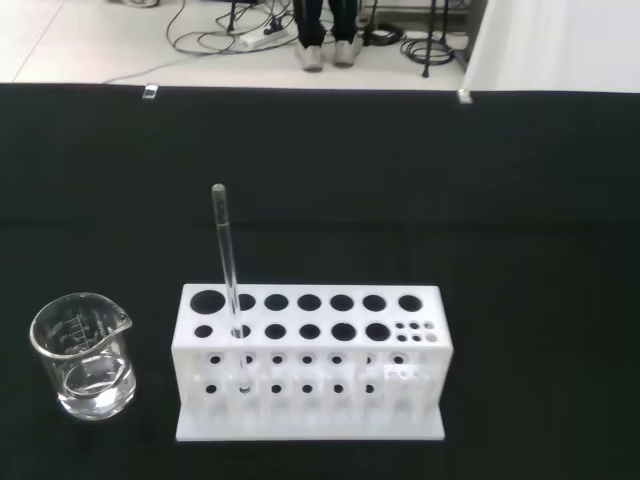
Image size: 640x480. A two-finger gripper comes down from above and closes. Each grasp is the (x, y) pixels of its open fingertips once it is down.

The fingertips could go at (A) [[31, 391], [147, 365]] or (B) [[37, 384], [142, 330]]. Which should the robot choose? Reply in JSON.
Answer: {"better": "B", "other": "slips"}

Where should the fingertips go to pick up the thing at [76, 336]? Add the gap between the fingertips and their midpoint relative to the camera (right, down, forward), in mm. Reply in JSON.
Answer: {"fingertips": [[29, 366], [141, 326]], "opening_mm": 90, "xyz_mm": [-194, 87, 508]}

